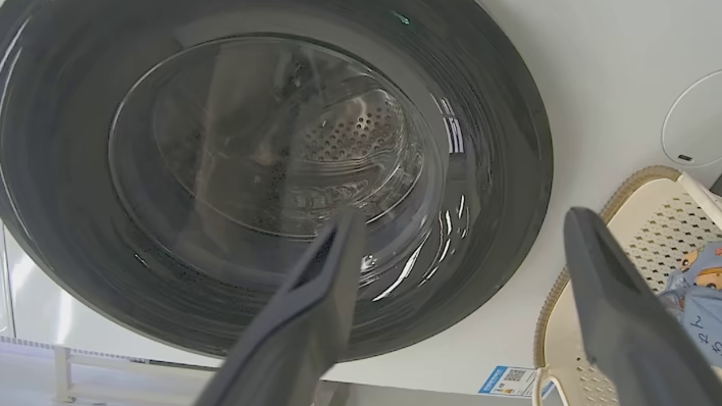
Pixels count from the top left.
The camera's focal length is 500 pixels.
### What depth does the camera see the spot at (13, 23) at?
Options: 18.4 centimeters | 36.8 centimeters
36.8 centimeters

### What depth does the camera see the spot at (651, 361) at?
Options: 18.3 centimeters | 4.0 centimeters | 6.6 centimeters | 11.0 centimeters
6.6 centimeters

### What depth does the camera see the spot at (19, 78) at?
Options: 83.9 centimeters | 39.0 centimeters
39.0 centimeters

